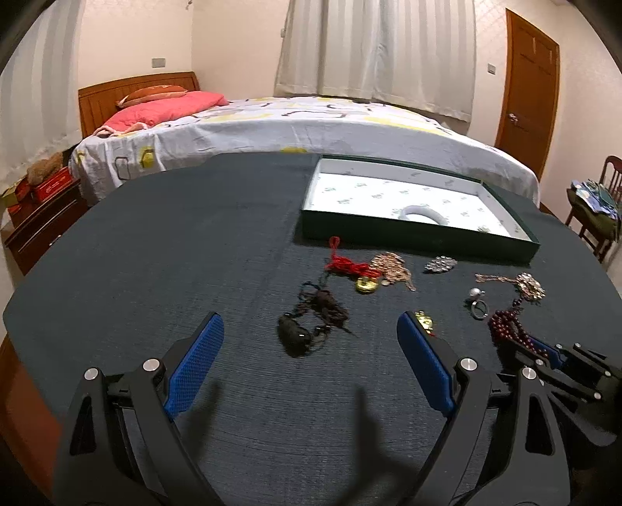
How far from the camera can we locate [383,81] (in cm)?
148.9

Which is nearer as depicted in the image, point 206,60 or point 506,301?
point 506,301

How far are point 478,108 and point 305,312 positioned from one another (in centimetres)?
236.1

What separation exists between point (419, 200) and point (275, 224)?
0.23 m

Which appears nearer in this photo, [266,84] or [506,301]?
[506,301]

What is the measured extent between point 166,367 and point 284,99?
1784mm

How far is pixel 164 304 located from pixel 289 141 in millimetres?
562

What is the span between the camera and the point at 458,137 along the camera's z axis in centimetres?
59.4

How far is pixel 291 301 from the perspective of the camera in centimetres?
19.3

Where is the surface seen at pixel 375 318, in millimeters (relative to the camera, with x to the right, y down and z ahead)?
(51, 53, 181)

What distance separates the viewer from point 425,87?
4.638 feet

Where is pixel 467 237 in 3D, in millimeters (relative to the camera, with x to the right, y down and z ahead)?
(174, -16, 226)

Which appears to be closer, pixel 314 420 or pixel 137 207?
pixel 314 420

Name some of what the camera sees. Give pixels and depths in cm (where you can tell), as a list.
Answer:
- bed (295, 128): 60.1 cm
- white bangle (423, 212)
- black cord bracelet (311, 317)
- wooden door (528, 81)
- chair (601, 222)
- wooden nightstand (39, 225)

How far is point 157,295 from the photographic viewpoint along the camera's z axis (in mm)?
188

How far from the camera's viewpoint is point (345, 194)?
349 mm

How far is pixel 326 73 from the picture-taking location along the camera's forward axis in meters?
1.50

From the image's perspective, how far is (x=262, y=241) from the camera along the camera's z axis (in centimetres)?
25.5
